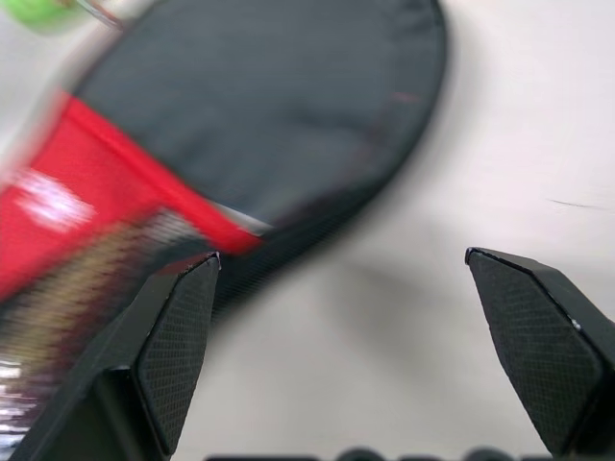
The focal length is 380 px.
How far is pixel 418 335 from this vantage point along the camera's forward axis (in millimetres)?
125

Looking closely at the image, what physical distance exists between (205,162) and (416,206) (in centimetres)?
9.9

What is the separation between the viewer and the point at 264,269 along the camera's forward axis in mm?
150

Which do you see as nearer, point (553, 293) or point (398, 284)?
point (553, 293)

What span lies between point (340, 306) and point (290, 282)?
0.021 meters

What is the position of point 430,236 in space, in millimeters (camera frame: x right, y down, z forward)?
(48, 2, 143)

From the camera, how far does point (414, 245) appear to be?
143 mm

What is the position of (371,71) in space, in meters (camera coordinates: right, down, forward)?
(0.033, -0.075, 0.179)

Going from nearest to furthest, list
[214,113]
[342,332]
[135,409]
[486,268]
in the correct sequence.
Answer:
[135,409], [486,268], [342,332], [214,113]

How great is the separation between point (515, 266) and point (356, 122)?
0.346 ft

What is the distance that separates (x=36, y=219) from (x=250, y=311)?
12.5 cm

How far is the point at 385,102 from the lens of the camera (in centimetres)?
16.9

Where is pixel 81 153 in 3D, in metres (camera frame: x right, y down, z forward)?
(-0.116, -0.041, 0.198)

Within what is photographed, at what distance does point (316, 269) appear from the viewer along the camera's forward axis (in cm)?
14.7

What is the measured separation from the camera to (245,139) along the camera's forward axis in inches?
7.15

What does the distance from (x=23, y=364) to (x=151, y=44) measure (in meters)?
0.184

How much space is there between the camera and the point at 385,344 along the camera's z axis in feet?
0.418

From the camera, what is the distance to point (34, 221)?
185 millimetres

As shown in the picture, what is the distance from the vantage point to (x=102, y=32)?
0.793ft

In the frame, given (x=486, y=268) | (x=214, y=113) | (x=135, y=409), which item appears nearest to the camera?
(x=135, y=409)

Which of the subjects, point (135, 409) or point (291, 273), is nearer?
point (135, 409)

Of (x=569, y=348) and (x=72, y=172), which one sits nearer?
(x=569, y=348)

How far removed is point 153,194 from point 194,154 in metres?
0.028
